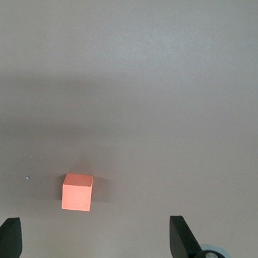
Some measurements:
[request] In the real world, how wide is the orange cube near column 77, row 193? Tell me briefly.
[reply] About 6.5 cm, judging by the image.
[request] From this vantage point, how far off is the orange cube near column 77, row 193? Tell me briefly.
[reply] 54.5 cm from the camera.
